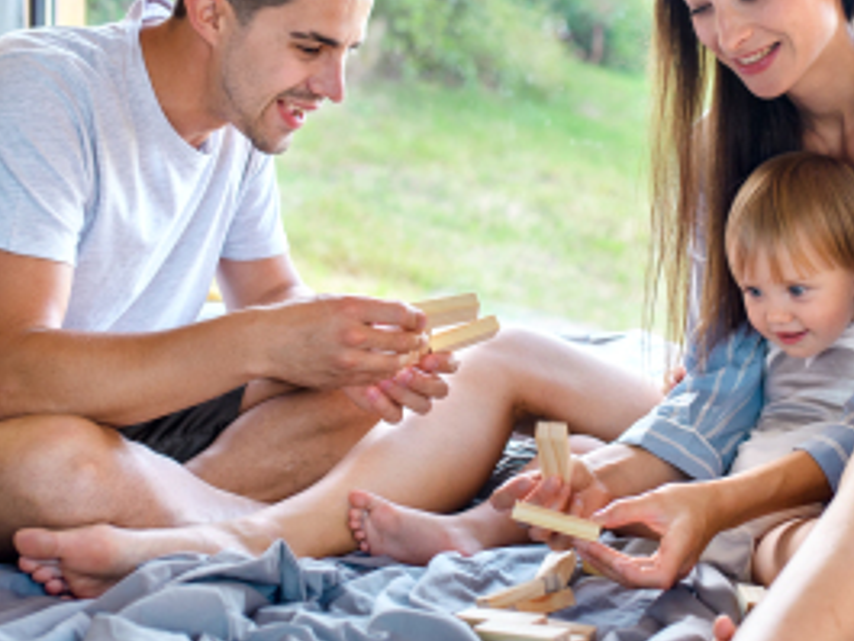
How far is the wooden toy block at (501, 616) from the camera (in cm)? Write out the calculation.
Opposite edges: (457, 617), (547, 617)
True size: about 9.3 cm
Apparent size = 547 - 457 = 90 px
Focal length: about 1400 px
Distance = focal length * true size / apparent size = 1400 * 9.3 / 90 = 144.7 cm
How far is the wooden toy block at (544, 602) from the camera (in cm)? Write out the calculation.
Opposite edges: (514, 609), (574, 591)
True size: about 6.9 cm
Apparent size = sqrt((574 - 514)^2 + (609 - 591)^2) = 63 px
Distance = focal length * true size / apparent size = 1400 * 6.9 / 63 = 153.3 cm
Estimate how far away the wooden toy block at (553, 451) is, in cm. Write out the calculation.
Opposite edges: (557, 420), (562, 481)
True size: about 7.2 cm
Apparent size = sqrt((562 - 557)^2 + (481 - 420)^2) = 61 px
Distance = focal length * true size / apparent size = 1400 * 7.2 / 61 = 165.2 cm
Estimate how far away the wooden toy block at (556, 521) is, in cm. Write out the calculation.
Opposite edges: (511, 509), (601, 535)
True size: about 10.3 cm
Apparent size = sqrt((601 - 511)^2 + (535 - 509)^2) = 94 px
Distance = focal length * true size / apparent size = 1400 * 10.3 / 94 = 153.4 cm
